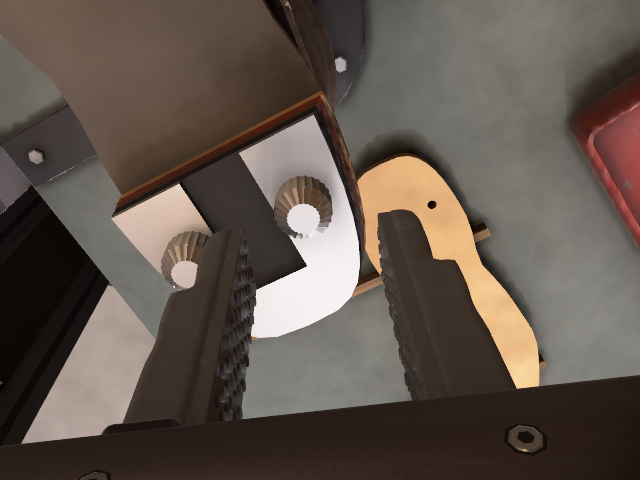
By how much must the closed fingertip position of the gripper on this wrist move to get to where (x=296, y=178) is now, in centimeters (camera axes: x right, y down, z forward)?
(-0.6, -2.3, 2.5)

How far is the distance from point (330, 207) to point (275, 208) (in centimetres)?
1.7

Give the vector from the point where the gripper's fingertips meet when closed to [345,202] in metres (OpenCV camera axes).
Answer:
(0.010, -0.016, 0.032)

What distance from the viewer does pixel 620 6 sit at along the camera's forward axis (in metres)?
0.413

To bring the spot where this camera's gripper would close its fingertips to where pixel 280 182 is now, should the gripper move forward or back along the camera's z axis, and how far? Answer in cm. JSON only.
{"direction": "forward", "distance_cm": 2.8}

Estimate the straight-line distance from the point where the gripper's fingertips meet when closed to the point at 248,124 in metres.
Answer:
0.066

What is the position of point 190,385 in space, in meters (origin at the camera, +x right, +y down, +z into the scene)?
(-0.022, 0.025, 0.103)

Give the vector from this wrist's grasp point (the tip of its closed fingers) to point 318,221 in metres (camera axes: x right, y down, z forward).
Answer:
(0.001, -0.009, 0.021)

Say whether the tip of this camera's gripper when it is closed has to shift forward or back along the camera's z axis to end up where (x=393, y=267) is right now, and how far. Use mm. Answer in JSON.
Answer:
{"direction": "back", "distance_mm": 32}

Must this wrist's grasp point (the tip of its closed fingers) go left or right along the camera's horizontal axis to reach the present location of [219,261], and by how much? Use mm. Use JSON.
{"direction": "left", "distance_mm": 23}

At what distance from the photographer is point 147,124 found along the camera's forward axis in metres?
0.206

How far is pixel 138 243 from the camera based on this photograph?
201 mm

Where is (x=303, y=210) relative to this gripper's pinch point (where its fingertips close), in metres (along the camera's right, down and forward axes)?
(-0.004, -0.012, 0.019)

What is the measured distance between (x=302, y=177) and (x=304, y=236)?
0.061ft

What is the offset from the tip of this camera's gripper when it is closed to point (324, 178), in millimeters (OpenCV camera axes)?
(3, -23, 28)

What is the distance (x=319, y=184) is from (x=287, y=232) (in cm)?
1.8

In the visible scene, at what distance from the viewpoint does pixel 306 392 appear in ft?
1.849

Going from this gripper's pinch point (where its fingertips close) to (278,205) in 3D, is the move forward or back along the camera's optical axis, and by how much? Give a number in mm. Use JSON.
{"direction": "forward", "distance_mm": 21}

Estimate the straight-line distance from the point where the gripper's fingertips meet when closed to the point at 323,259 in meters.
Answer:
0.042

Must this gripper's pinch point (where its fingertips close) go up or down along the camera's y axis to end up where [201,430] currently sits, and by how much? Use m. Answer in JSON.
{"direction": "down", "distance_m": 0.021}
